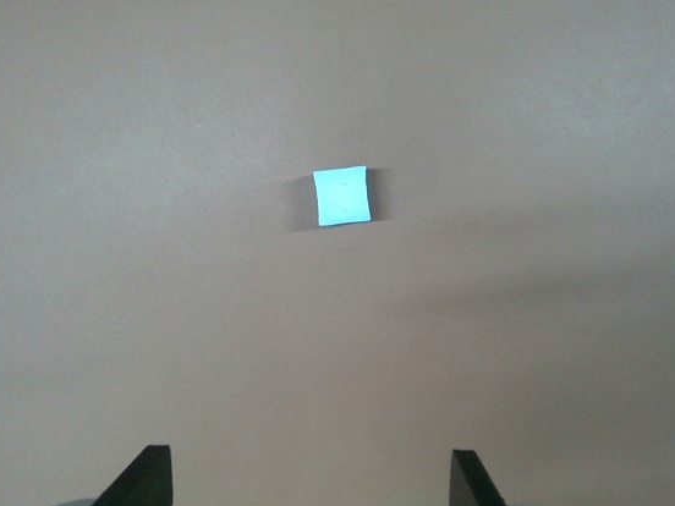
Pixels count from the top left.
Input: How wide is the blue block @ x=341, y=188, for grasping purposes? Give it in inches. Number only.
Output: 2.2
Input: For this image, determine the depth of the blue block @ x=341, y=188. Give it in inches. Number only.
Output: 21.1
